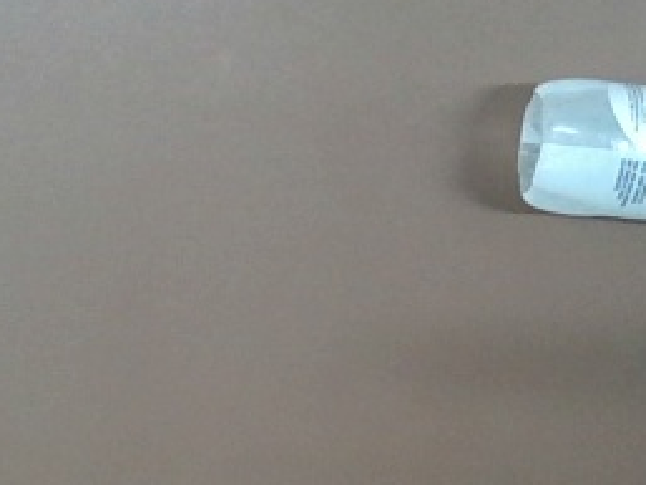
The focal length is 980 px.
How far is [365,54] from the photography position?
0.585m

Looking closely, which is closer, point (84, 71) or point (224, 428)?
point (84, 71)

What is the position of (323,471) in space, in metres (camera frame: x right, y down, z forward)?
(0.000, 0.150, 0.634)

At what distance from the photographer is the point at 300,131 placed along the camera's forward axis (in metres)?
0.594

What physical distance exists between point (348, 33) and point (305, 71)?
3.4 cm

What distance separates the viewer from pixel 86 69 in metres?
0.589

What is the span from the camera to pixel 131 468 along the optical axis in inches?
25.06

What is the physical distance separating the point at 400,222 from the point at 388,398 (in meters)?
0.114

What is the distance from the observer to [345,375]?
622 millimetres

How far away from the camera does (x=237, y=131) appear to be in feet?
1.951

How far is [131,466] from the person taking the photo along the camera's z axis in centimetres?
63.6

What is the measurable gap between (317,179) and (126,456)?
22.2 centimetres

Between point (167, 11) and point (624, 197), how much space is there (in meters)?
0.284

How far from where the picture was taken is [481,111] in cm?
59.0

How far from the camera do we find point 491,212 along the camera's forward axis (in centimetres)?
60.1

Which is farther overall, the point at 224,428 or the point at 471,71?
the point at 224,428

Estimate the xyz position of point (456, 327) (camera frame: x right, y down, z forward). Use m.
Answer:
(0.083, 0.054, 0.614)

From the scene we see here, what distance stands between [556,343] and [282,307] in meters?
0.174

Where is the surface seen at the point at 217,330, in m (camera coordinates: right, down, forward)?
(-0.067, 0.056, 0.618)

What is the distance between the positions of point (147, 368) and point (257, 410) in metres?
0.076
